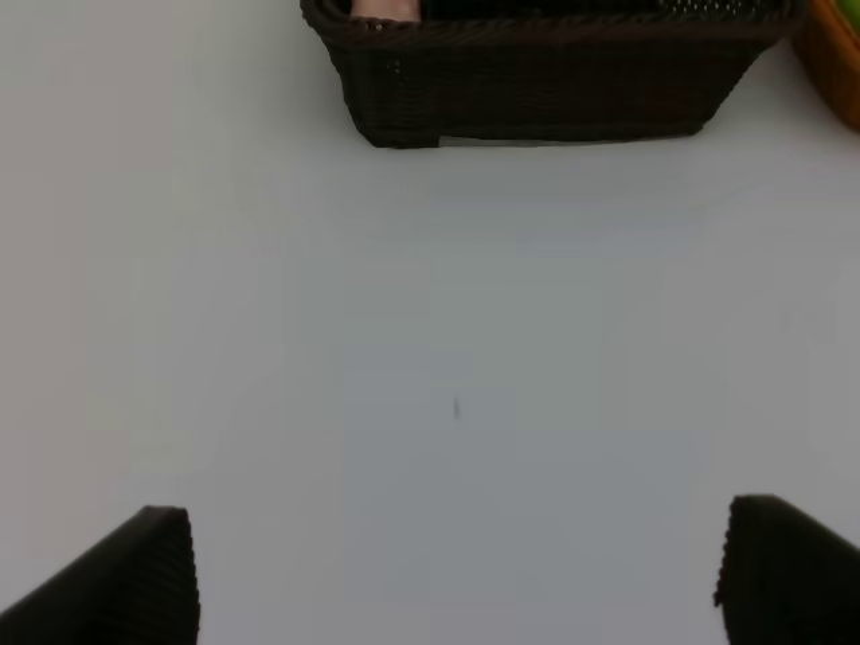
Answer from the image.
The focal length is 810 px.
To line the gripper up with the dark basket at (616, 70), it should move ten centimetres to the right and three centimetres up.
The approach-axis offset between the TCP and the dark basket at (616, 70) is forty centimetres.
